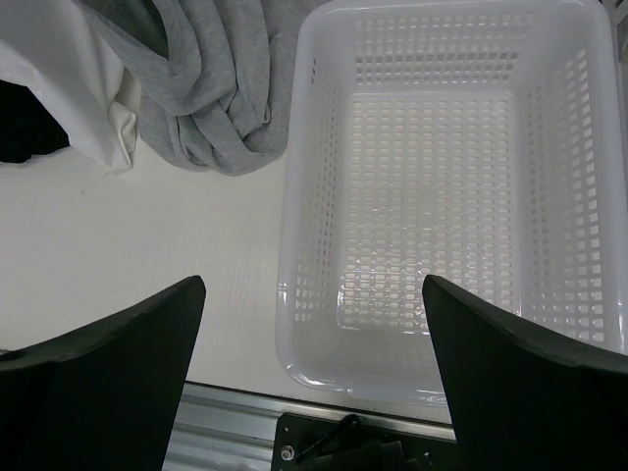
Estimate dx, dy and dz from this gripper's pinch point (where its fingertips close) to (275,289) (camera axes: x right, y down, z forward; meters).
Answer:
(-0.043, 0.037, 0.272)

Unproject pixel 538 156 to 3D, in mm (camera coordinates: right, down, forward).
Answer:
(218, -82, 372)

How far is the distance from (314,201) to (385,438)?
235 millimetres

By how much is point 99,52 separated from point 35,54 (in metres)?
0.09

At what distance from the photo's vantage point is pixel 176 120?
43.6 cm

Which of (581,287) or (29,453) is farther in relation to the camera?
(581,287)

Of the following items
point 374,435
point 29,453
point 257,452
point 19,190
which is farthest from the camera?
point 19,190

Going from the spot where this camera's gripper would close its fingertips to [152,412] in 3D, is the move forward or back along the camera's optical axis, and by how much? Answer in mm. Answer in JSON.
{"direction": "back", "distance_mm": 44}

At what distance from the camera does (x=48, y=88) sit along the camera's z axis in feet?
1.22

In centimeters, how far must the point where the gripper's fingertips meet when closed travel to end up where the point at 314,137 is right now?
23.7

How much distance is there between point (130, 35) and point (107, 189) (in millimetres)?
225

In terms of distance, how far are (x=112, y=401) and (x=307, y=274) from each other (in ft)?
0.85

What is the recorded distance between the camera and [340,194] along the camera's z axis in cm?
42.3

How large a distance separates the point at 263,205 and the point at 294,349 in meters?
0.19

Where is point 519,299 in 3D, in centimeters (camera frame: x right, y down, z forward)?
(20.5, 5.9, 38.1)

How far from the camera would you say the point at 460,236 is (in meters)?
0.40

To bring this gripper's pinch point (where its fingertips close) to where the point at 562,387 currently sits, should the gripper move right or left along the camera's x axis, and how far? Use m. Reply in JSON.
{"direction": "right", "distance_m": 0.045}

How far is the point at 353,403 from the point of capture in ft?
1.28

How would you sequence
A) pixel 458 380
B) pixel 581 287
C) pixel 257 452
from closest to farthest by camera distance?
pixel 458 380 < pixel 581 287 < pixel 257 452

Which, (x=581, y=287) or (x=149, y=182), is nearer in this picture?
(x=581, y=287)

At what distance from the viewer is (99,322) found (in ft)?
0.32

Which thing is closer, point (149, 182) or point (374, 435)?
point (374, 435)

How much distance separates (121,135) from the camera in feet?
1.56

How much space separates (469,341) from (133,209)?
0.45 m

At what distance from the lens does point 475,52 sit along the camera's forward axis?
378 mm

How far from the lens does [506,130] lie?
1.356 feet

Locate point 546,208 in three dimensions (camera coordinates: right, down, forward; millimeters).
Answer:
(216, -30, 355)
